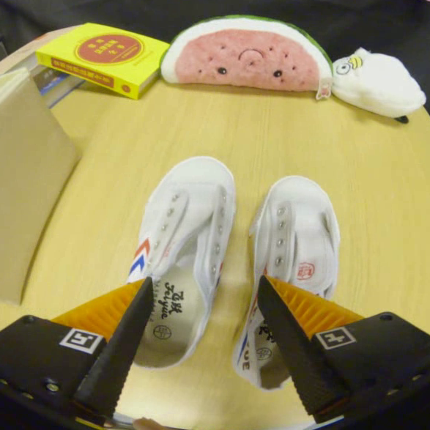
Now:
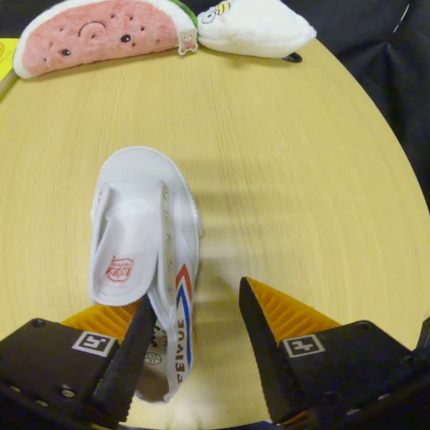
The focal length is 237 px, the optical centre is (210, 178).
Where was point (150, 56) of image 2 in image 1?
[290, 93]
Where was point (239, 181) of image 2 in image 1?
[361, 219]
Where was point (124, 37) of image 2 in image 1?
[277, 72]
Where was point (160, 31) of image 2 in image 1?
[307, 74]
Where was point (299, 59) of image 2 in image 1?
[406, 121]
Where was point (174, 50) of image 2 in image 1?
[311, 93]
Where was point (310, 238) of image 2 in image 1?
[397, 271]
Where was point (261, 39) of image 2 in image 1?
[386, 99]
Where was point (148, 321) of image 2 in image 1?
on the gripper
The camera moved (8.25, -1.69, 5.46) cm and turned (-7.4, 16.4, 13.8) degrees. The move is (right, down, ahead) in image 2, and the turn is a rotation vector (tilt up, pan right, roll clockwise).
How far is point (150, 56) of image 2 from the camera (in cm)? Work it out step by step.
Same point in image 1: (290, 93)
Lens distortion: too large to triangulate
Depth by eye ~ 33.2 cm
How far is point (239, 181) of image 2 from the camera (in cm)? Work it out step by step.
Same point in image 1: (361, 219)
Lens distortion: too large to triangulate
Depth by eye ~ 22.6 cm
